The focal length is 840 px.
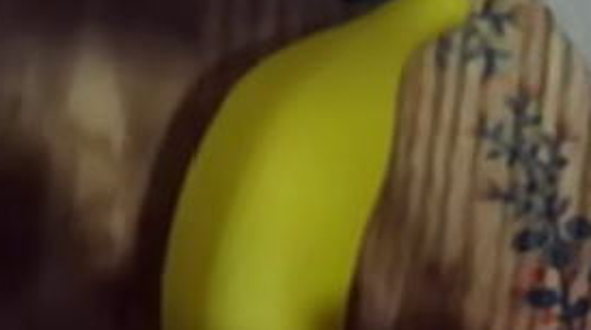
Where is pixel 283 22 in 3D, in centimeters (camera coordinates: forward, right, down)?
(16.9, -0.2, -2.9)

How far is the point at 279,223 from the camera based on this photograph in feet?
0.479

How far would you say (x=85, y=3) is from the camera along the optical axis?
162 mm

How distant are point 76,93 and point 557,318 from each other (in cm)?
11.8

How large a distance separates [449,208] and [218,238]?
0.056 m

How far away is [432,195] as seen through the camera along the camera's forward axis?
0.584ft

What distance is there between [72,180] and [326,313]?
59 millimetres

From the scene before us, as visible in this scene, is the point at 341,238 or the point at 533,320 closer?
the point at 341,238

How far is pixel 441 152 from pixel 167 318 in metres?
0.067

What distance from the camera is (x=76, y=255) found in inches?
6.66

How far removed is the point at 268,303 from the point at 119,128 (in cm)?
4.9

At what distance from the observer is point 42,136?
16.5 centimetres

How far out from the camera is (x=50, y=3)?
16.1 cm

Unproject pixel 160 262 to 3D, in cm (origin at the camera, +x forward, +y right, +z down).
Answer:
(17.3, -2.8, 2.0)

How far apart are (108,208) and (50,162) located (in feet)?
0.050

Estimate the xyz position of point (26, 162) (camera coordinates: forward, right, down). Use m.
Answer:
(0.165, -0.055, 0.000)

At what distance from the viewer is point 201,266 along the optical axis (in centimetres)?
15.0

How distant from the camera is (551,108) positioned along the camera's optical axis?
0.178 meters

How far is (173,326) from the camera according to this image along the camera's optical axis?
0.156 metres
